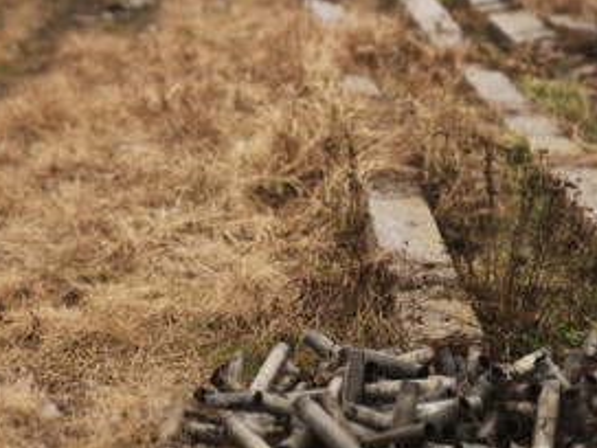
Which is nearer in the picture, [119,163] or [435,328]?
[435,328]

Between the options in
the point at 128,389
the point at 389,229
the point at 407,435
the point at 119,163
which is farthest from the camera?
the point at 119,163

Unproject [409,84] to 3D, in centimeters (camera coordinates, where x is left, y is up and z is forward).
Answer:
(-72, 90, 689)

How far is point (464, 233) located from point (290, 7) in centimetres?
513

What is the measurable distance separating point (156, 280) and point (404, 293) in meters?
1.08

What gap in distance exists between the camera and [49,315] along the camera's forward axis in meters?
4.25

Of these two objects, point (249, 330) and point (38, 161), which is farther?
point (38, 161)

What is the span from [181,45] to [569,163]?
3.82 meters

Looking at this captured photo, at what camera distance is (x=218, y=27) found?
29.6 ft

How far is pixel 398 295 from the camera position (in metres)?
4.08

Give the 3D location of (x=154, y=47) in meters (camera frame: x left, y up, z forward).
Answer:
(1.12, 1.38, 8.32)

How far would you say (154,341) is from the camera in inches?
160

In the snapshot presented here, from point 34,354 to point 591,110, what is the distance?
3.85 m

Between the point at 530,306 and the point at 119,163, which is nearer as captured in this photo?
the point at 530,306

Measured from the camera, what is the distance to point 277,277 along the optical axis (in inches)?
172

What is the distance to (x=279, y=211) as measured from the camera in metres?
5.11

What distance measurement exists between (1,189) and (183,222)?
1.16 m

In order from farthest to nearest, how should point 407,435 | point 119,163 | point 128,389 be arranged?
point 119,163 > point 128,389 > point 407,435

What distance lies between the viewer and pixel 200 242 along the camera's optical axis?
4.82 m

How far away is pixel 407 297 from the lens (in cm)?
406

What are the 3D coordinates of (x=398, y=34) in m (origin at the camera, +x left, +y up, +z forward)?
(-0.74, 1.40, 7.81)

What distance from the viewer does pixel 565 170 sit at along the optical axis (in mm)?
5348

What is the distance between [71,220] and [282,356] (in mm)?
1821
